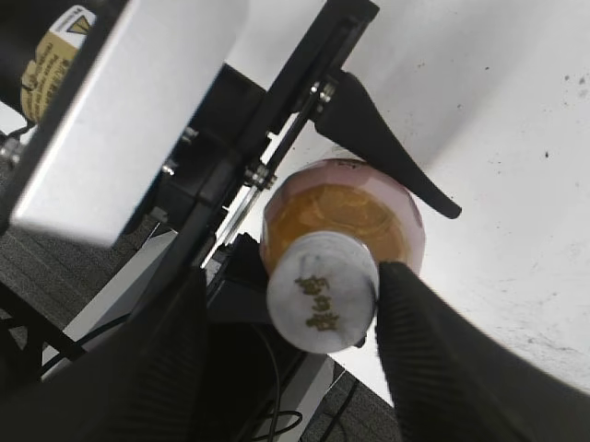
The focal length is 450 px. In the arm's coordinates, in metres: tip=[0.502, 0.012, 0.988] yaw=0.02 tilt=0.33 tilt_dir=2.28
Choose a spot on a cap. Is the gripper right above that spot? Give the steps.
Cap: pixel (323, 291)
Going straight down, the gripper lands at: (293, 297)
Gap right in the picture ≈ 0.008 m
Gap up in the picture ≈ 0.002 m
Picture right, in the arm's axes = (cos(yaw), sin(yaw)) = (cos(0.02), sin(0.02)) = (1.000, 0.020)
Picture up, in the arm's axes = (-sin(yaw), cos(yaw)) = (-0.020, 1.000)
Move = gap right × picture right + gap up × picture up = 0.008 × (1.000, 0.020) + 0.002 × (-0.020, 1.000) = (0.008, 0.002) m
New position = tip + move = (0.502, 0.012) + (0.008, 0.002) = (0.510, 0.014) m
Length of the move = √(0.008² + 0.002²) = 0.008 m
Lined up (within 0.02 m)? 0.008 < 0.02, so yes
